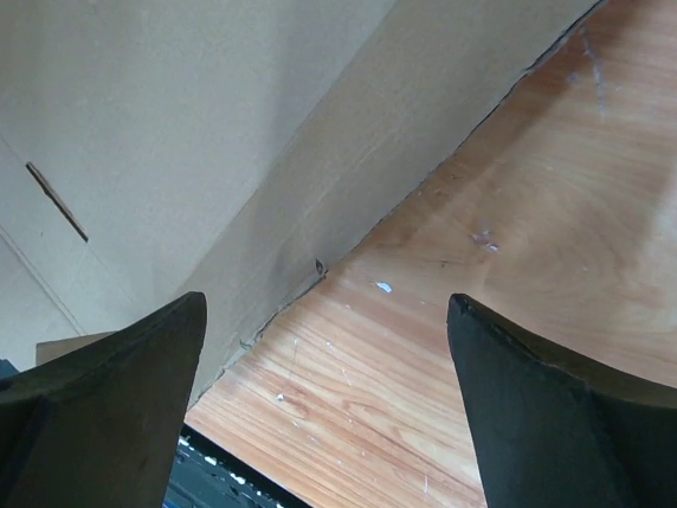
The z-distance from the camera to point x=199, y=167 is 20 centimeters.
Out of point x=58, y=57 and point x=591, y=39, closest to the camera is point x=591, y=39.
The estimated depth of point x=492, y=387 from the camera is 11 centimeters.
